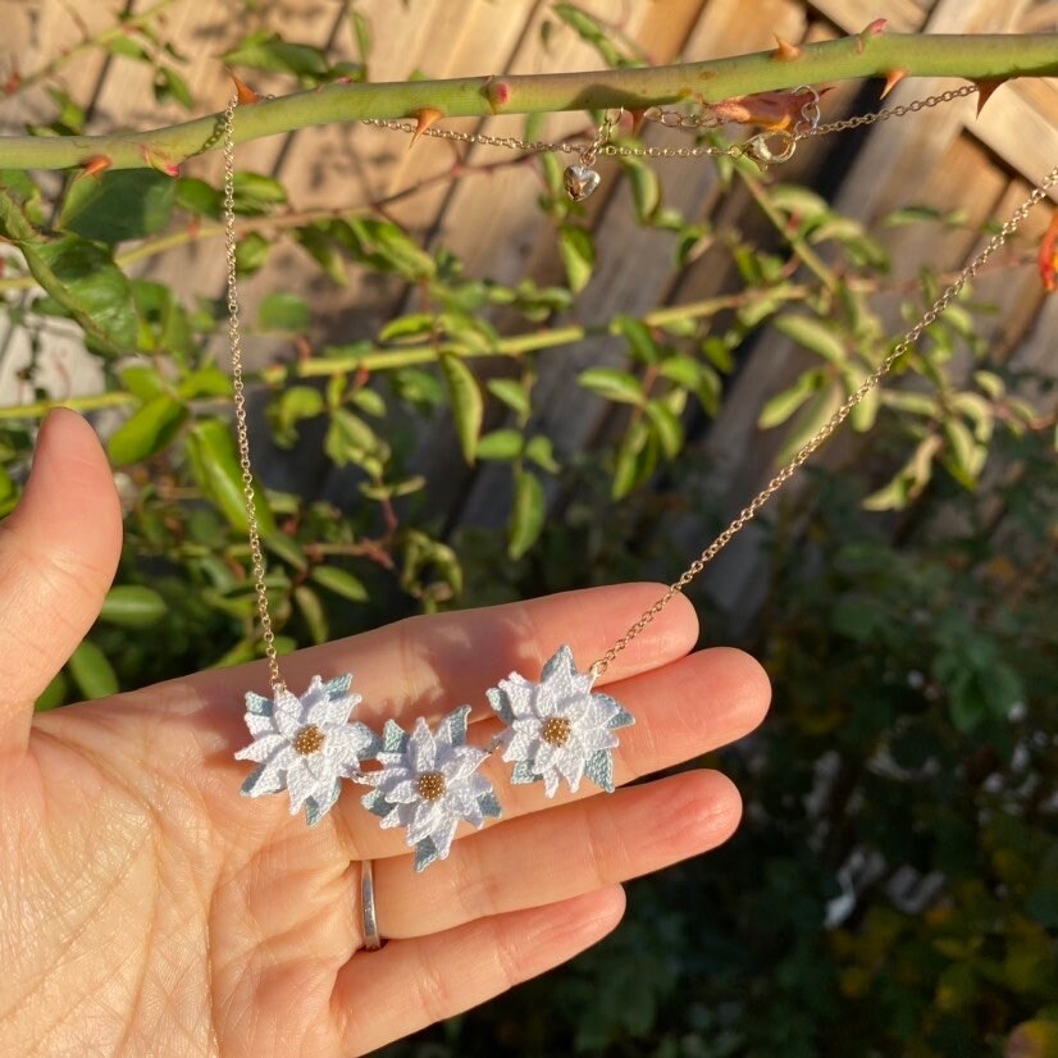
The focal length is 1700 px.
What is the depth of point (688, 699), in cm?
34.8
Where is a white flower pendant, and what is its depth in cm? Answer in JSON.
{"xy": [429, 784], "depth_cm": 33.6}
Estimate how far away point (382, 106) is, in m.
0.287
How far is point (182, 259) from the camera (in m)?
0.477
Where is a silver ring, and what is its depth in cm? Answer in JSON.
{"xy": [369, 907], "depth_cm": 36.0}
